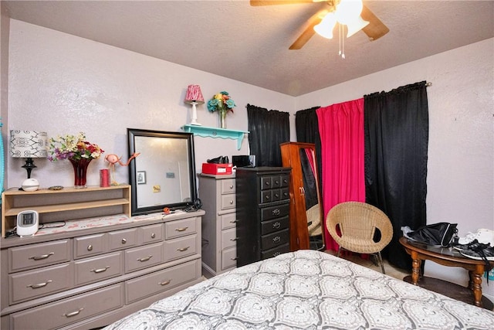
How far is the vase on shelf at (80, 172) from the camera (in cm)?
192.0
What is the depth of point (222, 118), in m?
2.824
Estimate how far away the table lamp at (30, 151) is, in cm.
163.5
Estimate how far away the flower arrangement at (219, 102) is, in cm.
278.7
